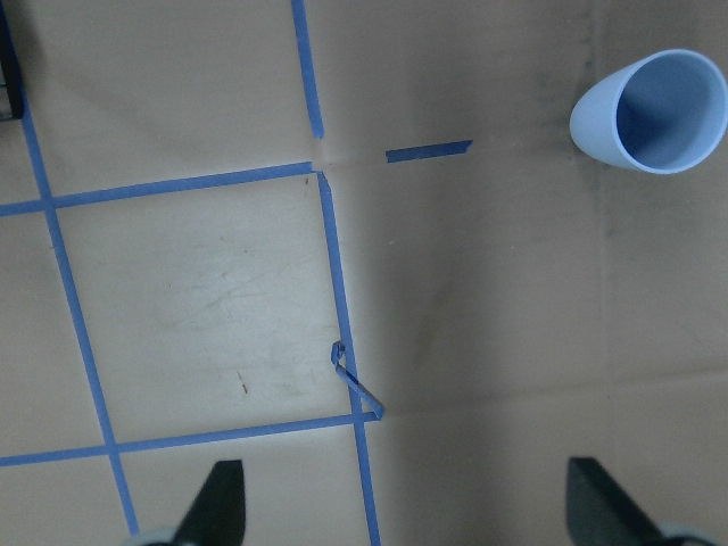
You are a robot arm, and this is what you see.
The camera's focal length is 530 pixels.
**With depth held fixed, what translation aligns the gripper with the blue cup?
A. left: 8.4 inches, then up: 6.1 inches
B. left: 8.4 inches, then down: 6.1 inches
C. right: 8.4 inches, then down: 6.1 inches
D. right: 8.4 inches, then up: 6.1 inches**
D

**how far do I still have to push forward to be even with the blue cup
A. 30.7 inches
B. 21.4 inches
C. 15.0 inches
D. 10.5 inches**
D

